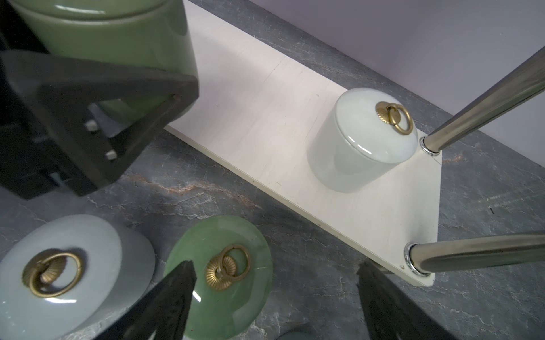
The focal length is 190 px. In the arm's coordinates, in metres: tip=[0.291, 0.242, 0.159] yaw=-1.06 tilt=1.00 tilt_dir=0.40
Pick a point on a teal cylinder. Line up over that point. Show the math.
Teal cylinder: at (224, 312)
Going straight down, the gripper lands at: (262, 277)
Error right in the picture ≈ -0.025 m
Error up in the picture ≈ -0.020 m
Picture right, in the arm's axes = (cos(yaw), sin(yaw)) = (cos(-1.06), sin(-1.06)) = (0.489, -0.872)
Picture up, in the arm's axes = (-sin(yaw), cos(yaw)) = (0.872, 0.489)
Move = error right * picture right + error up * picture up = -0.025 * (0.489, -0.872) + (-0.020) * (0.872, 0.489) = (-0.030, 0.012) m
Goal = tip + move = (0.291, 0.242) + (-0.030, 0.012) = (0.261, 0.254) m
Length of the move = sqrt((-0.030)^2 + 0.012^2) = 0.032 m
Lined up before the move (within 0.02 m)? 0.032 >= 0.02, so no
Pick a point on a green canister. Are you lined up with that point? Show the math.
Green canister: at (129, 32)
Going straight down, the gripper lands at: (262, 277)
Error right in the picture ≈ -0.084 m
Error up in the picture ≈ 0.100 m
Picture right, in the arm's axes = (cos(yaw), sin(yaw)) = (cos(-1.06), sin(-1.06)) = (0.489, -0.872)
Picture up, in the arm's axes = (-sin(yaw), cos(yaw)) = (0.872, 0.489)
Move = error right * picture right + error up * picture up = -0.084 * (0.489, -0.872) + 0.100 * (0.872, 0.489) = (0.046, 0.122) m
Goal = tip + move = (0.291, 0.242) + (0.046, 0.122) = (0.337, 0.364) m
Length of the move = sqrt(0.046^2 + 0.122^2) = 0.130 m
Lined up (within 0.02 m)? 0.130 >= 0.02, so no
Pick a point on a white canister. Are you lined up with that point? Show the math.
White canister: at (366, 138)
Going straight down, the gripper lands at: (262, 277)
Error right in the picture ≈ 0.071 m
Error up in the picture ≈ 0.088 m
Picture right, in the arm's axes = (cos(yaw), sin(yaw)) = (cos(-1.06), sin(-1.06)) = (0.489, -0.872)
Picture up, in the arm's axes = (-sin(yaw), cos(yaw)) = (0.872, 0.489)
Move = error right * picture right + error up * picture up = 0.071 * (0.489, -0.872) + 0.088 * (0.872, 0.489) = (0.111, -0.019) m
Goal = tip + move = (0.291, 0.242) + (0.111, -0.019) = (0.402, 0.223) m
Length of the move = sqrt(0.111^2 + (-0.019)^2) = 0.113 m
Lined up (within 0.02 m)? 0.113 >= 0.02, so no
